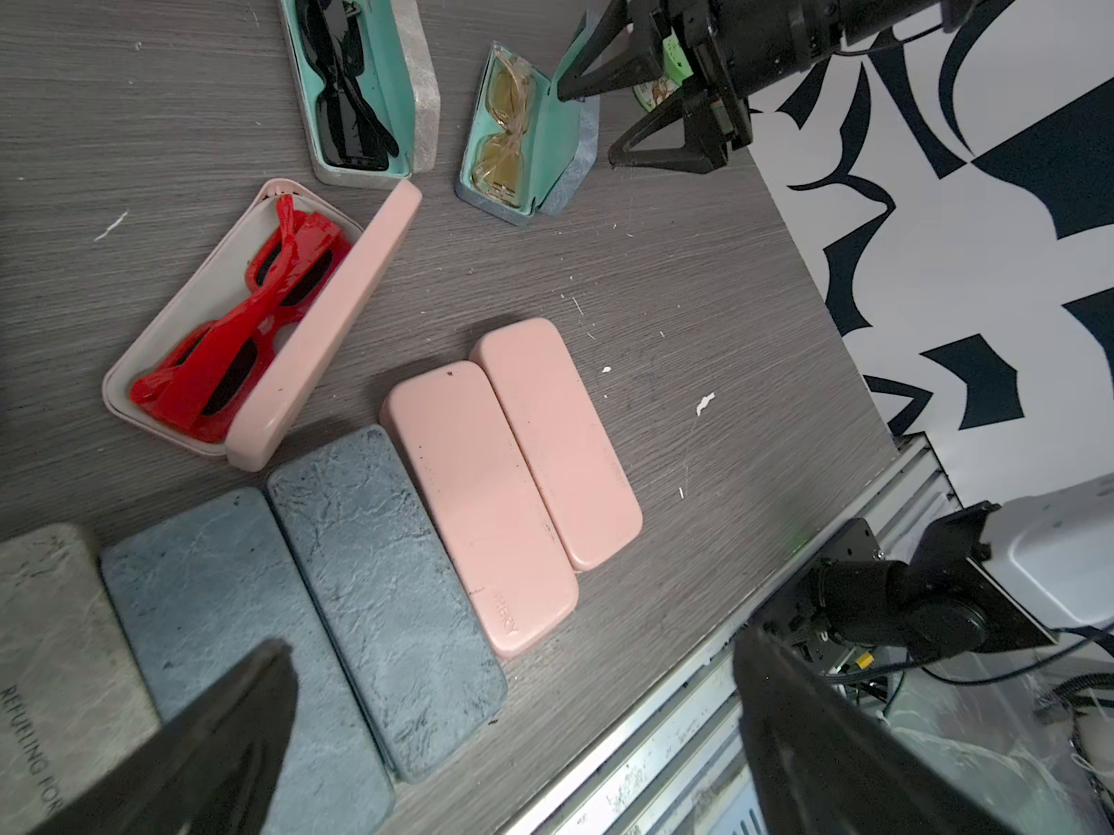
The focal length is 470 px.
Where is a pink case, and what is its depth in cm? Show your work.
Pixel: (443, 419)
Opposite edges: (421, 375), (549, 631)
Size in pixels = √((549 - 421)² + (631 - 375)²) = 286 px
Physical size ≈ 16.2 cm
Distance from the camera = focal length × physical size / size in pixels = 470 × 16.2 / 286 = 26.6 cm
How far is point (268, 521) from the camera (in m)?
0.223
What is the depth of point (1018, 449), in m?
0.529
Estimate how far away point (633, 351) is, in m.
0.415
